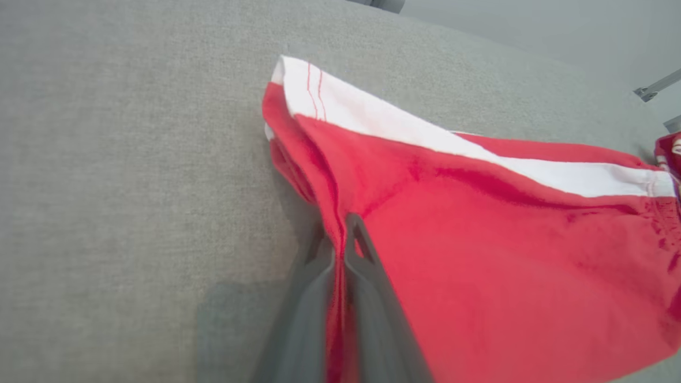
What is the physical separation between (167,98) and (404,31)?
20.5 centimetres

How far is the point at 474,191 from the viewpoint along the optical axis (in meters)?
0.17

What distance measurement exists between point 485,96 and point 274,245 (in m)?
0.22

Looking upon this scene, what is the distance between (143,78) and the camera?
0.14 m

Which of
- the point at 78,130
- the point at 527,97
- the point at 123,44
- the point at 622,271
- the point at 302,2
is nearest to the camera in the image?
the point at 78,130

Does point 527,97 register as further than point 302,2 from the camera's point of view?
Yes

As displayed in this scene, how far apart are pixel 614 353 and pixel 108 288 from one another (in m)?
0.25

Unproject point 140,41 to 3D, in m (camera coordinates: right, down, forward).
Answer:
(-0.110, -0.083, 0.150)

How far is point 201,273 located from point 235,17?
163 mm

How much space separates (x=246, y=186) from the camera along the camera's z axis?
0.14 metres

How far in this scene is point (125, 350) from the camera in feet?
0.34

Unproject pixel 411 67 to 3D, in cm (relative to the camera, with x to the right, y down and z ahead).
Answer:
(5.7, -10.0, 22.5)

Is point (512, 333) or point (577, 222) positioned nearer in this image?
point (512, 333)

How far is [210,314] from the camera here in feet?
0.38

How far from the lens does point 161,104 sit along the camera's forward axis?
140 mm

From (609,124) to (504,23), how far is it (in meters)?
0.38

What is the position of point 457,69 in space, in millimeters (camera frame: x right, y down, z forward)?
(104, -110, 249)

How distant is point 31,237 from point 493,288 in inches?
7.96

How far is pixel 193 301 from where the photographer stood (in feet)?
0.37

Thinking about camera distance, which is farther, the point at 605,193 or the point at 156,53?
the point at 605,193

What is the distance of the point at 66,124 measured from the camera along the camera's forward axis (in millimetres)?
122

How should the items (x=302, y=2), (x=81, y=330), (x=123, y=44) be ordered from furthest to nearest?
(x=302, y=2) → (x=123, y=44) → (x=81, y=330)

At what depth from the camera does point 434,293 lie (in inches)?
5.37
